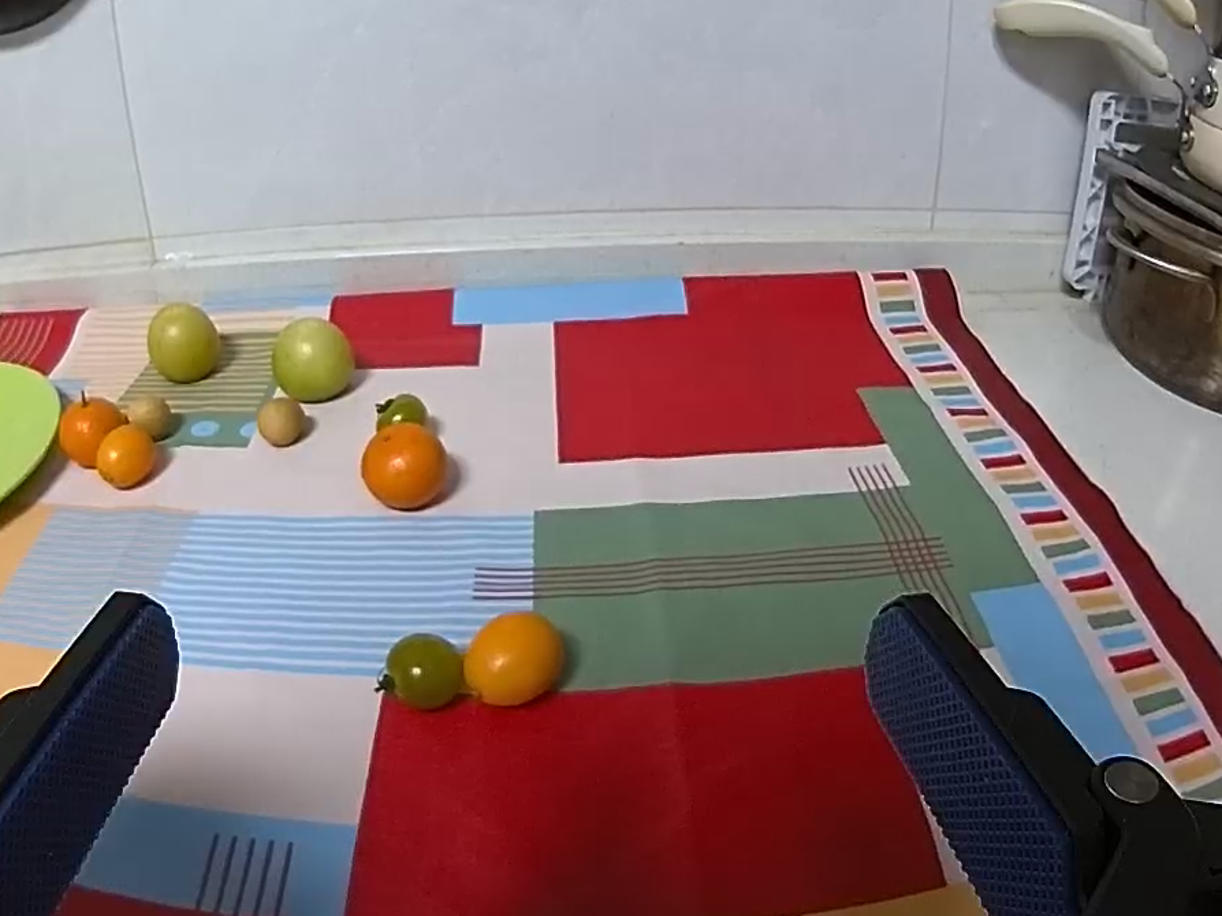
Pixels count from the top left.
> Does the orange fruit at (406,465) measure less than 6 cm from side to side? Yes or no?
Yes
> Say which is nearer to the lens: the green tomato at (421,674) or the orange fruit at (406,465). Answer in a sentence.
Pretty sure it's the green tomato.
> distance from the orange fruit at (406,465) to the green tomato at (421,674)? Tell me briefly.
roughly 11.9 cm
